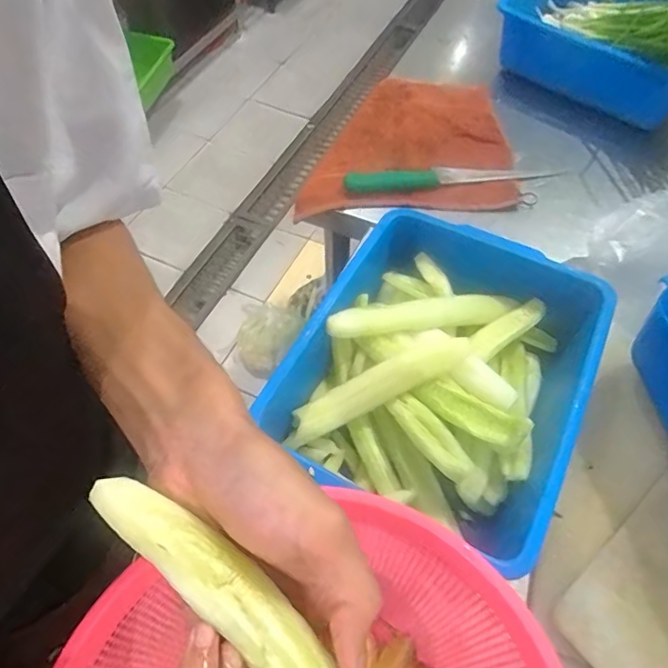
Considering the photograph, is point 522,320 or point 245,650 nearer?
point 245,650

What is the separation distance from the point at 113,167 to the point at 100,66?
55mm

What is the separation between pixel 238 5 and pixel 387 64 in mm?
701

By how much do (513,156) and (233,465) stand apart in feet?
2.144

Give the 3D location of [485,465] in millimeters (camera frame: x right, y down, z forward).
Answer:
(132, 115, 462)

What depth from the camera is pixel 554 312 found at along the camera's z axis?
1.733ft

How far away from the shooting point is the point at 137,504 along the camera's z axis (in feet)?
0.696

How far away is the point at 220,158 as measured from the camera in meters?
2.096

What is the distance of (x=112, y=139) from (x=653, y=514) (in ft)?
1.646

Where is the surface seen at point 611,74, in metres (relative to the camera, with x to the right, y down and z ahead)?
(0.386, -0.360, 0.733)

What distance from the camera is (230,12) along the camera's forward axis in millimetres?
2290

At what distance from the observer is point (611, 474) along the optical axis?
0.475 m

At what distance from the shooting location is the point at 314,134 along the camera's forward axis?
7.050ft

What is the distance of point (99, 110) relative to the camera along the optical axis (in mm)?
300

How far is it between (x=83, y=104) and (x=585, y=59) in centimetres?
73.1

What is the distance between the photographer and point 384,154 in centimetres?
72.6

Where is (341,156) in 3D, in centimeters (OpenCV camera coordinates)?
(1.0, -23.4, 69.6)

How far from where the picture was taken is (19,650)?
0.375 meters

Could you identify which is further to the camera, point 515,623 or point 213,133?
point 213,133

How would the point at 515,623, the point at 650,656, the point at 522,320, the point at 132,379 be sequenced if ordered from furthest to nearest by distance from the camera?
the point at 522,320 > the point at 650,656 > the point at 515,623 > the point at 132,379

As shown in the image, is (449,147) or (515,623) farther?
(449,147)

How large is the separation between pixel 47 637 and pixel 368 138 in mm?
664

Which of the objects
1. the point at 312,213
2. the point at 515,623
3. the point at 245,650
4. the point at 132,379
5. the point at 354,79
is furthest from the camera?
the point at 354,79
